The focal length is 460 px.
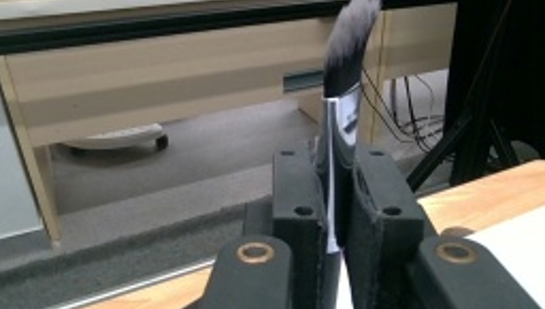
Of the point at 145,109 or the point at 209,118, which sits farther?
the point at 209,118

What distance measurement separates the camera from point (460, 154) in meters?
1.623

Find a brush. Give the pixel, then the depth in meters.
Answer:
(341,101), 0.091 meters

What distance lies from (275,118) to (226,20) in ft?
3.957

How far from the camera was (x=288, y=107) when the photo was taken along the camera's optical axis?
7.660 ft

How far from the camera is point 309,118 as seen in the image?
2.220m

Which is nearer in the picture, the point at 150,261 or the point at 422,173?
the point at 150,261

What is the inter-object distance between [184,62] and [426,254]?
137.5cm

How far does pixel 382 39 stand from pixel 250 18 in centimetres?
78.8

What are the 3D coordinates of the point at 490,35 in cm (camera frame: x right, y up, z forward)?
(67.4, 36.8, 140.6)

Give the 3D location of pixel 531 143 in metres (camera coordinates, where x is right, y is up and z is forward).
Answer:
(0.920, 0.038, 1.616)

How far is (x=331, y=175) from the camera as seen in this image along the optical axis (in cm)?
9.4

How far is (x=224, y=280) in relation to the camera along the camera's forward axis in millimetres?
66

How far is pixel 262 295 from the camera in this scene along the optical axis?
0.063m

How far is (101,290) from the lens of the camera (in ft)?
4.225

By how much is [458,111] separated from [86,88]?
46.96 inches

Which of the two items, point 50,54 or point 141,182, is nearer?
point 50,54

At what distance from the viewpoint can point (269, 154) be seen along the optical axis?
1.923m
